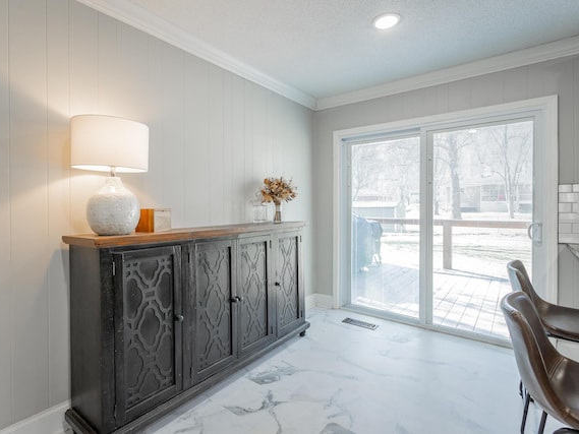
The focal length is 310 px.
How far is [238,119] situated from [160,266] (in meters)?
1.65

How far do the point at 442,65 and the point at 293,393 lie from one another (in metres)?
3.04

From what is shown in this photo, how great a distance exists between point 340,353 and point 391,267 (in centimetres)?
124

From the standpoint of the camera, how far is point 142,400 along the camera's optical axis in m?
1.70

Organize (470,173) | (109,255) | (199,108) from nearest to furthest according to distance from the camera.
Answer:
(109,255), (199,108), (470,173)

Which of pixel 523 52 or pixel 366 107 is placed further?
pixel 366 107

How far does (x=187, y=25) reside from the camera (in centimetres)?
223

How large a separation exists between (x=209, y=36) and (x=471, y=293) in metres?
3.26

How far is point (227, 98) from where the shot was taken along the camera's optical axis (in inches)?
109

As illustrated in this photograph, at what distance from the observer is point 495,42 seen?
254cm

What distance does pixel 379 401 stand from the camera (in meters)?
2.04

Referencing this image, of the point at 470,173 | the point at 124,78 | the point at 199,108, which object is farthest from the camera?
the point at 470,173

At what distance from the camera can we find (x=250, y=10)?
208cm

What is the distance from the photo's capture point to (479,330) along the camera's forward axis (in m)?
3.01

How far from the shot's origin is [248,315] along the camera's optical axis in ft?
7.94

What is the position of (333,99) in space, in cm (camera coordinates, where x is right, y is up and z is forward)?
(51, 140, 373)

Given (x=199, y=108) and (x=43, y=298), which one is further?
(x=199, y=108)

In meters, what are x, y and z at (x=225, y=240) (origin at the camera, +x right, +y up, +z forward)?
(-0.46, -0.17, 2.21)

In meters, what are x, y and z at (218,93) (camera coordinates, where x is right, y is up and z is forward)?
(-0.62, 1.07, 2.69)

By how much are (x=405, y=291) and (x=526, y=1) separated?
2613 millimetres

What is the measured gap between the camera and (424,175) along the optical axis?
3.25 metres

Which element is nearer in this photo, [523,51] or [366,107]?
[523,51]

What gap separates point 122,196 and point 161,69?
112 centimetres
